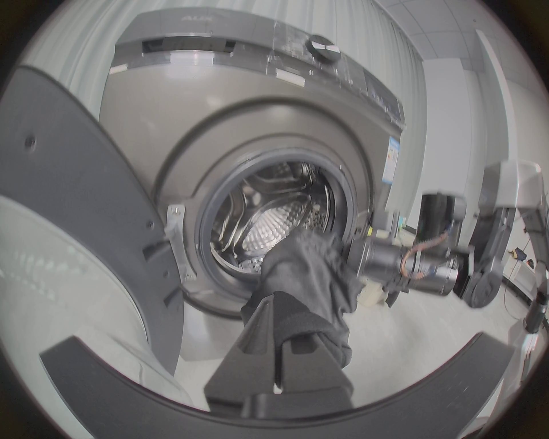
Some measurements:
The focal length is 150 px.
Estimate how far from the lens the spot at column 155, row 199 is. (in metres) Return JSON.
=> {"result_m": 0.164}
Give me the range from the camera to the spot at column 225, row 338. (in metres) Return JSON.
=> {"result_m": 0.313}
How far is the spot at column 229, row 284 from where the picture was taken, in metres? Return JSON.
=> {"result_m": 0.265}
